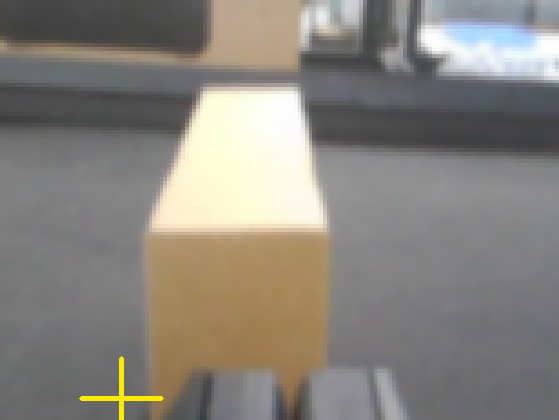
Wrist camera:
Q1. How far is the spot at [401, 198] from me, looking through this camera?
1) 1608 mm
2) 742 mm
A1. 2

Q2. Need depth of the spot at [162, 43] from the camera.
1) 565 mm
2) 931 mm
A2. 2

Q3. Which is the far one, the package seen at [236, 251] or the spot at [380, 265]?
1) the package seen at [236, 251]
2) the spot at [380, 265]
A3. 2

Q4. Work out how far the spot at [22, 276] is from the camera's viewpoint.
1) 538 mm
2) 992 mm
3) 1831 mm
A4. 1

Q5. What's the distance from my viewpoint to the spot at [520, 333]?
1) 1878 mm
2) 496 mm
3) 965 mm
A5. 2

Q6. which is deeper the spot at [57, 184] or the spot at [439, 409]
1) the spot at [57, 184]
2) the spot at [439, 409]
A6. 1

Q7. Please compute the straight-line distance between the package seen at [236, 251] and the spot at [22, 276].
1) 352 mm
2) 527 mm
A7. 1

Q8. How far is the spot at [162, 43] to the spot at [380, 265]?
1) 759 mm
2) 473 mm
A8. 2

